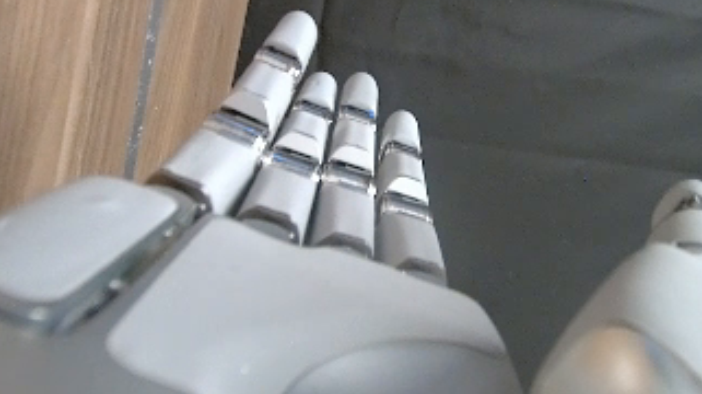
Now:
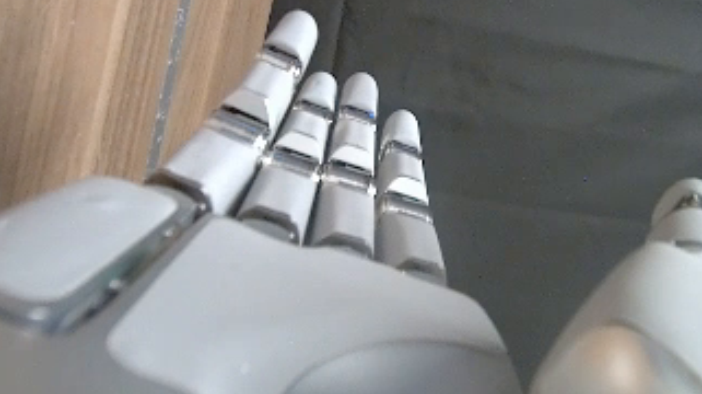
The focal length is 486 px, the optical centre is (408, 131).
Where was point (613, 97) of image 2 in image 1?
[603, 41]
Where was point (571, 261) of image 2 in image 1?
[560, 204]
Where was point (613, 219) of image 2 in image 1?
[601, 163]
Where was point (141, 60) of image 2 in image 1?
out of view
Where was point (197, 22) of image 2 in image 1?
out of view
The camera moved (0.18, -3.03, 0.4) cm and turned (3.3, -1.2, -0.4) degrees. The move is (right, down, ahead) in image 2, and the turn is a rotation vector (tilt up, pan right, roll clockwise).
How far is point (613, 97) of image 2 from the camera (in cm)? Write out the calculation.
Match in image 1: (603, 41)
Lens distortion: small, but non-square pixels can throw off triangulation
Depth ≈ 65.6 cm
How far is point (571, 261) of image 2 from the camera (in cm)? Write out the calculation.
Match in image 1: (560, 204)
Lens distortion: small, but non-square pixels can throw off triangulation
Depth ≈ 67.9 cm
